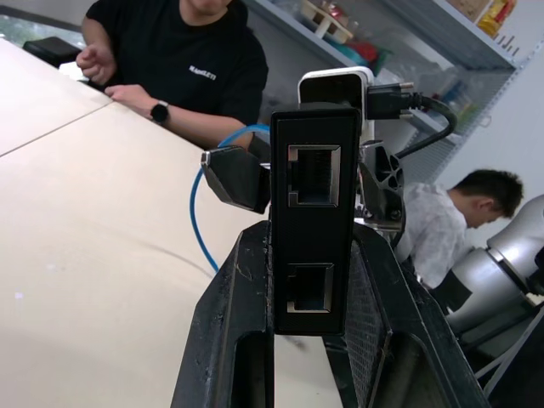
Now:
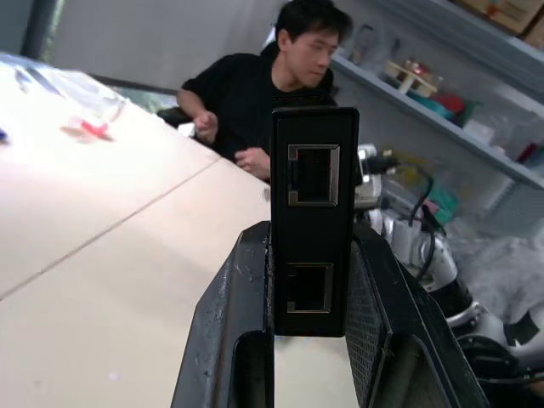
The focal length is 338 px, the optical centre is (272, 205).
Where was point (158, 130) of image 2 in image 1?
[19, 62]
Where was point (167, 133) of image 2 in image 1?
[33, 66]
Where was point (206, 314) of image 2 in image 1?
on the gripper
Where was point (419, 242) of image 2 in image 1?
hidden
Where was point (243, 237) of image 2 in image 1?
on the gripper
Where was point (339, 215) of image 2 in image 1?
on the gripper
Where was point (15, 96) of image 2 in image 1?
out of view
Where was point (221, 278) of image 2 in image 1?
on the gripper
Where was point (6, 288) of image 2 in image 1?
out of view
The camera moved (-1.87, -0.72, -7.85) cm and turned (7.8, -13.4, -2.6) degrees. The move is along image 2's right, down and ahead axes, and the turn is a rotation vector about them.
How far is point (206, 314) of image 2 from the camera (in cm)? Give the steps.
In image 1: it moves with the camera, so can't triangulate
Depth ≈ 6.6 cm
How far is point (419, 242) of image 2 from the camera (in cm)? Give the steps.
In image 1: hidden, so can't triangulate
Depth ≈ 41.2 cm
